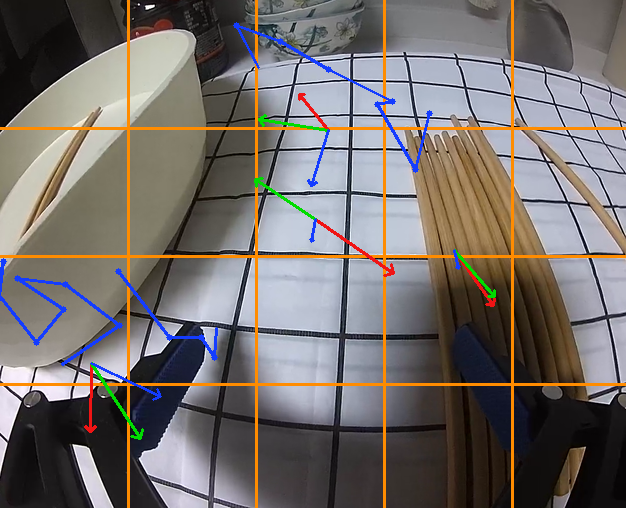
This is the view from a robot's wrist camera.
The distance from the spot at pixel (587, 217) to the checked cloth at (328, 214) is 16.4 cm.
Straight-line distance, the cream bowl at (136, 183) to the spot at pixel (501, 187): 18.4 cm.
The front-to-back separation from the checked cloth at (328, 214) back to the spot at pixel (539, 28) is 2.5 cm.
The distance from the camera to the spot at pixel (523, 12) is 18.2 cm.
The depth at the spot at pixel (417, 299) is 12.9 cm.
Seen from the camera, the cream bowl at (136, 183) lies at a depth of 10.8 cm.
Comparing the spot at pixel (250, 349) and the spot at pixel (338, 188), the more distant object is the spot at pixel (338, 188).
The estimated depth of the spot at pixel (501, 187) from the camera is 15.1 cm.
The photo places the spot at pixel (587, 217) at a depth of 13.5 cm.
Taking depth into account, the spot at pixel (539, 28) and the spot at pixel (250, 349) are 37.3 cm apart.
